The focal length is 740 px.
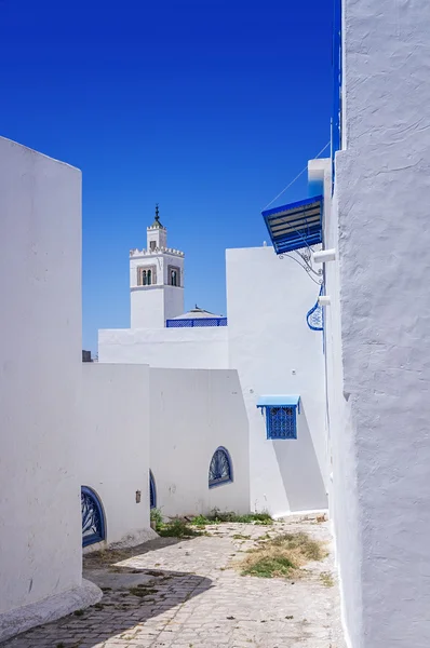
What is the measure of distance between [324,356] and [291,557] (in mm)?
5306

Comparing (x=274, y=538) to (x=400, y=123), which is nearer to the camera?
(x=400, y=123)

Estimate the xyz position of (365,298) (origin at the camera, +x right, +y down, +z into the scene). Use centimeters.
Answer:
(82, -14, 399)

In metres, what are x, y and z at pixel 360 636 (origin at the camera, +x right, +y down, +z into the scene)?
(0.79, 1.70, 4.00)

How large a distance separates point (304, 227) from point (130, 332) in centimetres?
727

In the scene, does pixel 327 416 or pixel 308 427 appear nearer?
pixel 327 416

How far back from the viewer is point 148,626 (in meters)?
6.19

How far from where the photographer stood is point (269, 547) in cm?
991

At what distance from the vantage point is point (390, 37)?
4.07 metres

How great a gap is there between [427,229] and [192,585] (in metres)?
5.16

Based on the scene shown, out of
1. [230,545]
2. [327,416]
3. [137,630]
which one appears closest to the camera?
[137,630]

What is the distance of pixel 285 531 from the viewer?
11758 millimetres

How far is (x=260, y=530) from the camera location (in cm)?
1187

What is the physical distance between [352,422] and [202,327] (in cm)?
1322

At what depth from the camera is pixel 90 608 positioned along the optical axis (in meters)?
6.89

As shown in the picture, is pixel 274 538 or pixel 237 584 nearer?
pixel 237 584

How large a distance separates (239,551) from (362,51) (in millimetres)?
7298

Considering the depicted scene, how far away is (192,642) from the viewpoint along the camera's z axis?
5746mm

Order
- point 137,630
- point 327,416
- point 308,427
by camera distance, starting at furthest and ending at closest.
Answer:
point 308,427, point 327,416, point 137,630

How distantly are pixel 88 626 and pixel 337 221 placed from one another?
13.8ft

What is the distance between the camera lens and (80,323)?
7.63 meters

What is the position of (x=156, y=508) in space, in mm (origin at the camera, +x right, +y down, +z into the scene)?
(-1028, 3215, 12859)

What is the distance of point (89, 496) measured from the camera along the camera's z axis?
9.81 metres
